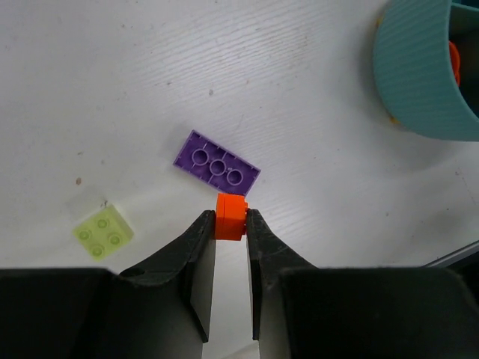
To pass between the orange-red lego @ (232,206) and the pale green brick @ (105,232) without going around either, which side of the orange-red lego @ (232,206) should the fingers skim past, left or right?
1. left
2. right
1
Which would survive longer if the image were gradually cropped from the left: the orange-red lego @ (232,206) or the pale green brick @ (105,232)?
1. the orange-red lego
2. the pale green brick
1
Would the orange-red lego @ (232,206) need a longer hook than the pale green brick @ (105,232) to pull it in to the camera?
1. yes
2. no
2
If told to leave out the wider object, which of the orange-red lego @ (232,206) or the pale green brick @ (105,232) would you keep?
1. the orange-red lego
2. the pale green brick
1
